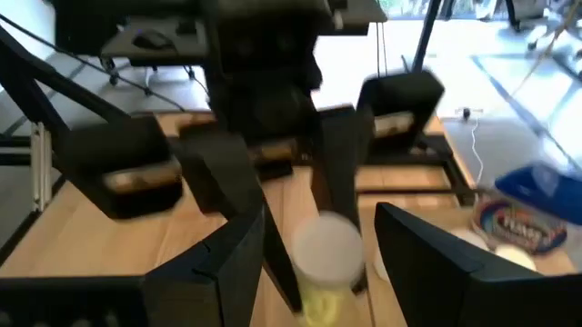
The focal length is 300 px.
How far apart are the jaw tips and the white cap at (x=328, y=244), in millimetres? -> 12
